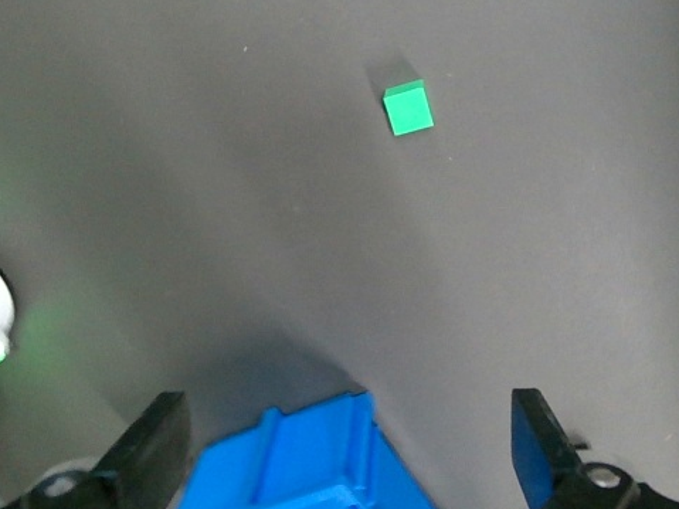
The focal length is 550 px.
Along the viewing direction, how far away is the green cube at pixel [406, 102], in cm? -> 47.3
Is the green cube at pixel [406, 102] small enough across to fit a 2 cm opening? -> No
